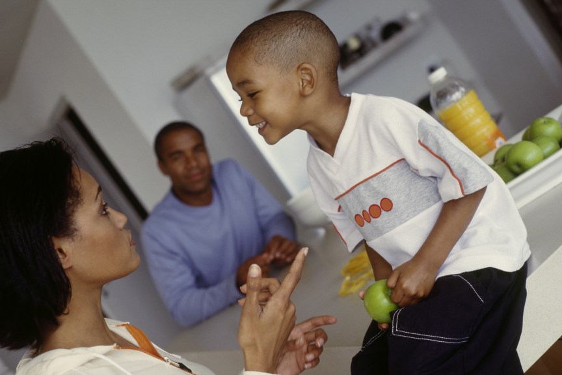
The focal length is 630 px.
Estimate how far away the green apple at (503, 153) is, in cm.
185.2
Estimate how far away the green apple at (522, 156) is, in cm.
167.5
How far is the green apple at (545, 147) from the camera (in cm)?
171.6
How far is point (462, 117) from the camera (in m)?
2.059
